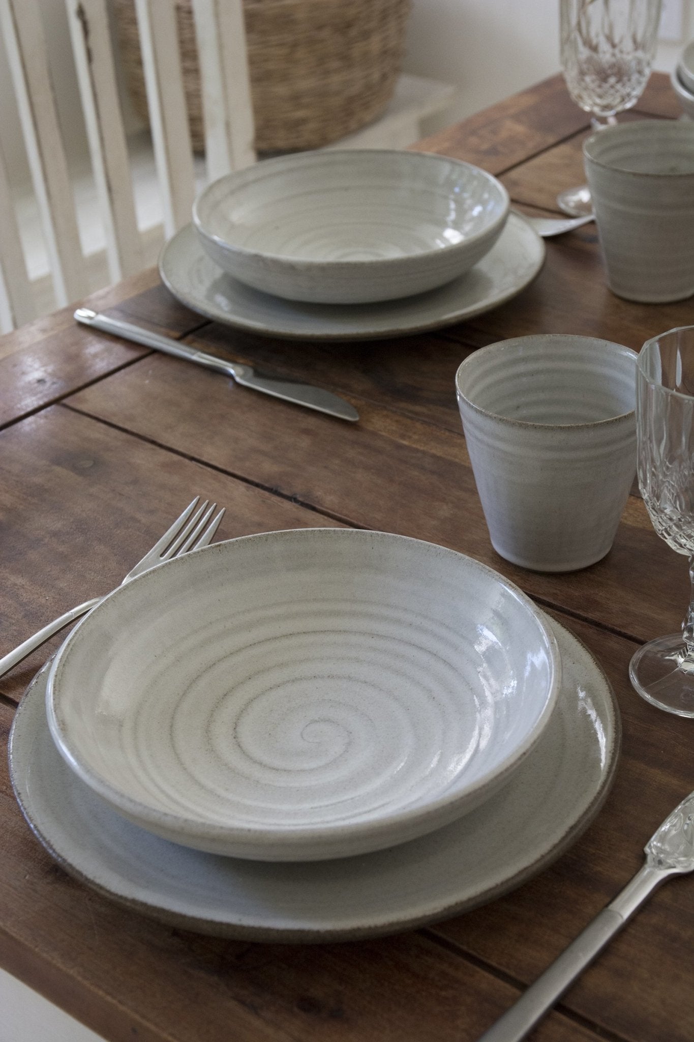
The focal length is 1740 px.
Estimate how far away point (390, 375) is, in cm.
109.7
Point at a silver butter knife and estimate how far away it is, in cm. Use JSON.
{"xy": [221, 366], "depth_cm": 110.3}
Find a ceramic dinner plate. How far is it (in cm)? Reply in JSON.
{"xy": [334, 883], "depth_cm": 74.0}
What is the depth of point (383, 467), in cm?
100.6
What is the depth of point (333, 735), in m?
0.802
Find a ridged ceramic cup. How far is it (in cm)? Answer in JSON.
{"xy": [551, 445], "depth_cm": 88.0}
